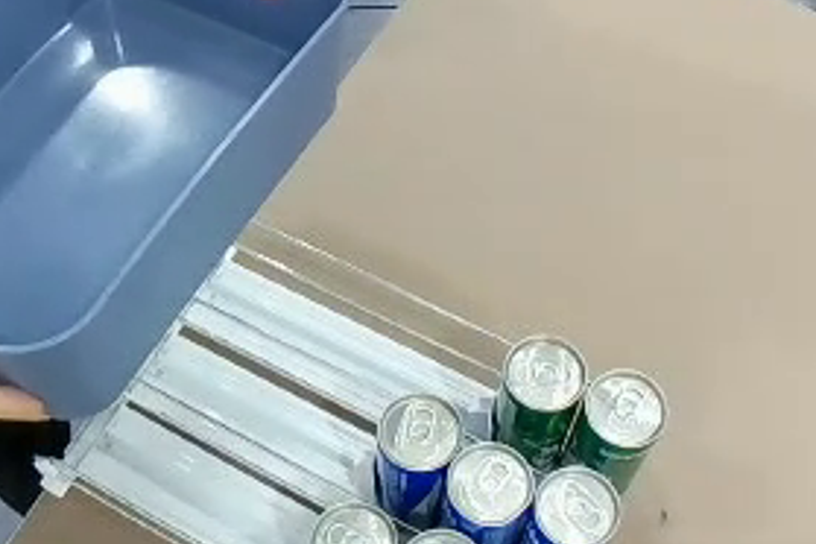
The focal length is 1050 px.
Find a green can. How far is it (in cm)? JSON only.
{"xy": [545, 375], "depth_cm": 63.2}
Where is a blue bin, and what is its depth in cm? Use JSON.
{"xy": [77, 130], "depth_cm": 62.2}
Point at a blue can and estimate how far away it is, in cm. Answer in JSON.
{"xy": [571, 530], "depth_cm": 58.9}
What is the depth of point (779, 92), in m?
0.890
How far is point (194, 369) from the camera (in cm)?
79.9
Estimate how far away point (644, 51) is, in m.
0.914
